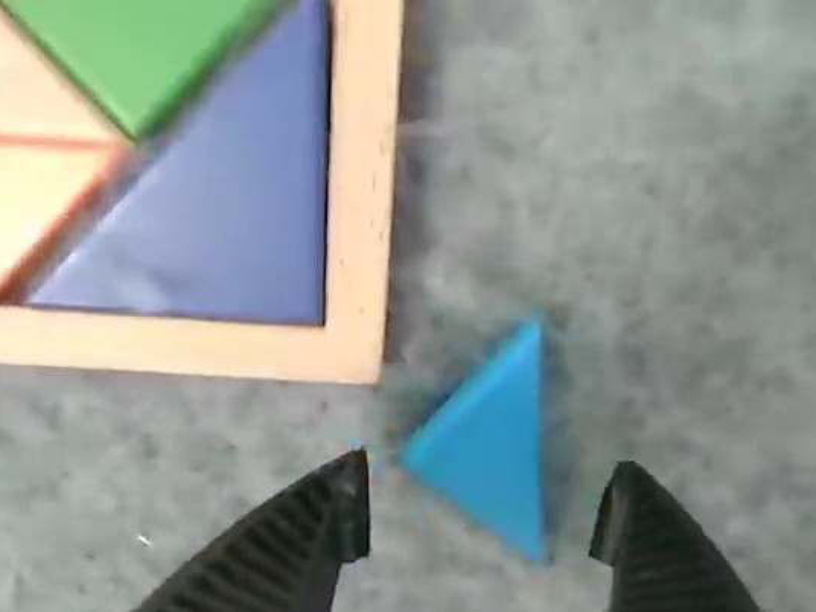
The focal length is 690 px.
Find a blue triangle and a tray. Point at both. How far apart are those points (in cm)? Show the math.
Blue triangle: at (489, 448), depth ≈ 12.2 cm
Tray: at (360, 183), depth ≈ 10.5 cm
Gap in the image plane ≈ 4.8 cm
Depth gap = 12.2 - 10.5 = 1.7 cm
Distance = √(gap in the image plane² + depth gap²) = √(4.8² + 1.7²) = 5.1 cm
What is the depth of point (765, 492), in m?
0.13
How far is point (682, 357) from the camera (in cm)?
12.4
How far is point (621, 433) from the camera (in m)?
0.13
